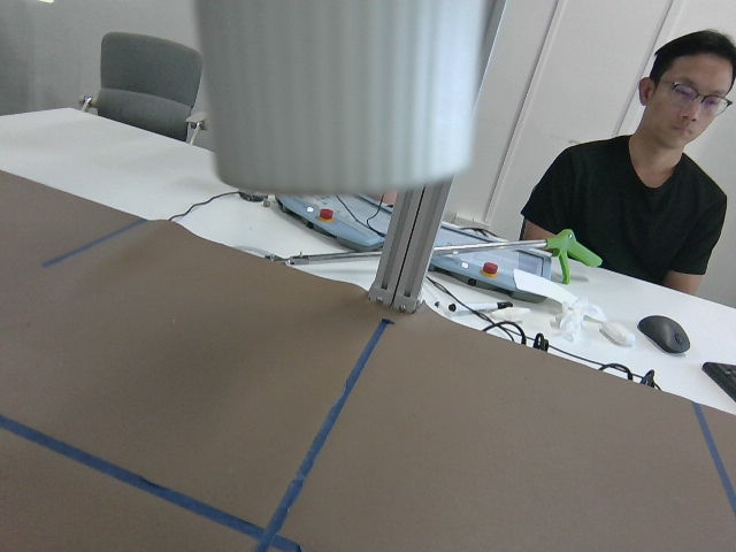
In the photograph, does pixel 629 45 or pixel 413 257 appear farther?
pixel 629 45

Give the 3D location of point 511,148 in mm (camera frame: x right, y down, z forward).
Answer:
(645, -571, 2425)

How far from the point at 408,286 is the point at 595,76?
6.498 ft

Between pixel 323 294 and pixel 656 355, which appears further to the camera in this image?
pixel 656 355

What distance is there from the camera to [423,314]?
716 millimetres

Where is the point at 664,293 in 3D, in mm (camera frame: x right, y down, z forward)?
(700, 47, 1263)

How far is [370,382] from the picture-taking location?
22.46 inches

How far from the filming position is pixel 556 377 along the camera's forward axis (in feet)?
2.151

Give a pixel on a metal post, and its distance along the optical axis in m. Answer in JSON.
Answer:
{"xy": [408, 247], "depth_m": 0.669}

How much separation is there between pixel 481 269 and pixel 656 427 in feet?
1.670

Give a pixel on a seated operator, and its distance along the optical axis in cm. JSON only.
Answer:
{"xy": [627, 206], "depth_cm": 134.6}

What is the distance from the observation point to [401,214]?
0.654 metres

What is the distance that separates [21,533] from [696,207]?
1.461 m

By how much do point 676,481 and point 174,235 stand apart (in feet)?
2.272

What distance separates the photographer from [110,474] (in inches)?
15.88

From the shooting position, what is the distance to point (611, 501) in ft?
1.608

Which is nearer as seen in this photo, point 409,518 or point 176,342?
point 409,518

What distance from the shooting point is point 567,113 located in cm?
231.7

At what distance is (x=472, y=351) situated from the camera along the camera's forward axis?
667mm
